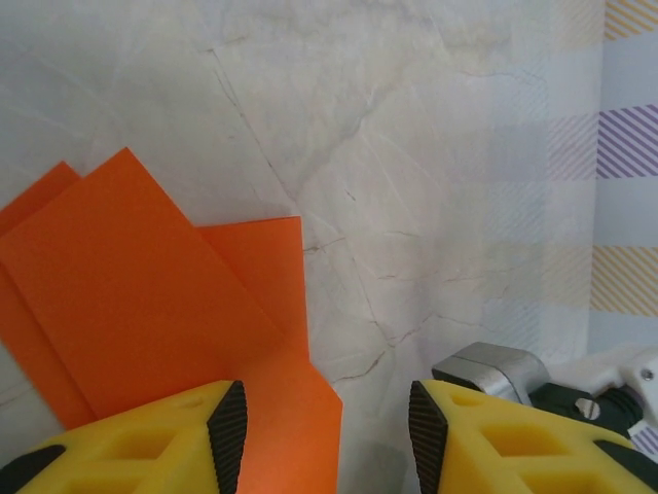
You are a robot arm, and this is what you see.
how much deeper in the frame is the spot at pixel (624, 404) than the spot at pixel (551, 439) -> 5.1 cm
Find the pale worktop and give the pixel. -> (432, 154)
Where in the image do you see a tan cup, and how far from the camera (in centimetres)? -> This photo doesn't show any tan cup.
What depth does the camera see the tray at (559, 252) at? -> I can't see the tray here.
